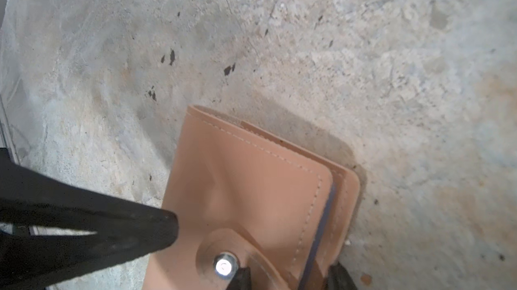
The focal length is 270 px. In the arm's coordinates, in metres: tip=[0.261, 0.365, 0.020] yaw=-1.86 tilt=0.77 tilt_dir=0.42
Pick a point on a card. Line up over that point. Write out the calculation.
Card: pixel (319, 232)
Where the gripper would land: (291, 281)
Error right in the picture ~ 0.009 m
Error up in the picture ~ 0.015 m
Picture right, in the arm's axes = (cos(yaw), sin(yaw)) = (cos(-1.86), sin(-1.86)) = (-0.285, -0.958)
Picture up, in the arm's axes = (-sin(yaw), cos(yaw)) = (0.958, -0.285)
Move = error right * picture right + error up * picture up = 0.009 * (-0.285, -0.958) + 0.015 * (0.958, -0.285) = (0.012, -0.013) m
Target = tip + move = (0.261, 0.365) + (0.012, -0.013) = (0.273, 0.352) m
Distance to move = sqrt(0.012**2 + (-0.013)**2) = 0.018 m
Lined up to begin with (within 0.02 m)? 0.018 < 0.02, so yes
